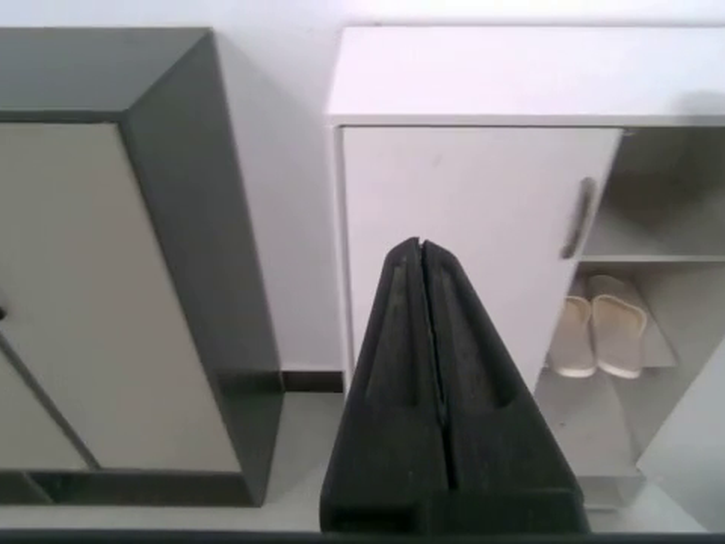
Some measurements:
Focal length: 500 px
Q1. please estimate depth for the point at (52,354)
1. 0.644 m
2. 1.174 m
A1. 1. 0.644 m

Q2. Can you tell how far the point at (194,366) is from the camera?
1. 1.156 m
2. 0.640 m
A2. 2. 0.640 m

Q3. Please compute the straight-line distance between the point at (325,245) and the point at (609,449).
1. 2.903 m
2. 0.273 m
3. 1.320 m
4. 0.600 m
A3. 4. 0.600 m

